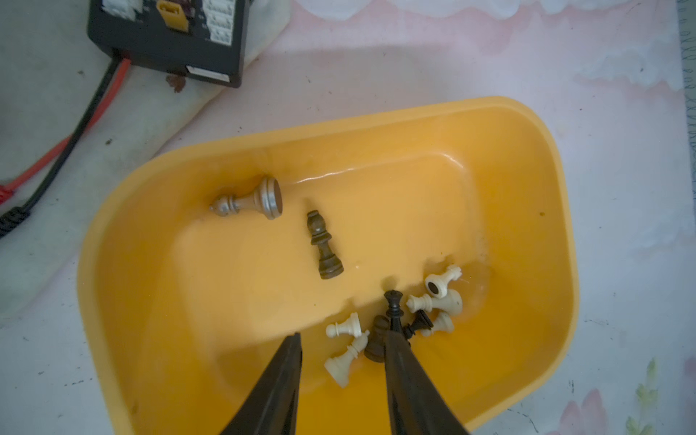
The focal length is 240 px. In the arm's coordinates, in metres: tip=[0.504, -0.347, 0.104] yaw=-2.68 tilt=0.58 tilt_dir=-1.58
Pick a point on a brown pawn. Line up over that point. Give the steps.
Brown pawn: at (330, 263)
Spot straight below the gripper: (312, 294)
Gap right in the image: about 0.010 m
Gap up in the image: about 0.021 m
Image right, in the arm's axes = (cos(yaw), sin(yaw)) = (cos(-2.68), sin(-2.68)) = (-0.895, -0.445)
Image up, in the arm's axes = (-sin(yaw), cos(yaw)) = (0.445, -0.895)
Move = gap right * image right + gap up * image up = 0.010 * (-0.895, -0.445) + 0.021 * (0.445, -0.895) = (0.000, -0.023) m
New position = tip + move = (0.504, -0.347) + (0.000, -0.023) = (0.504, -0.370) m
Length of the move = sqrt(0.000^2 + (-0.023)^2) = 0.023 m
Lined up before the move (within 0.02 m)? 0.023 >= 0.02, so no
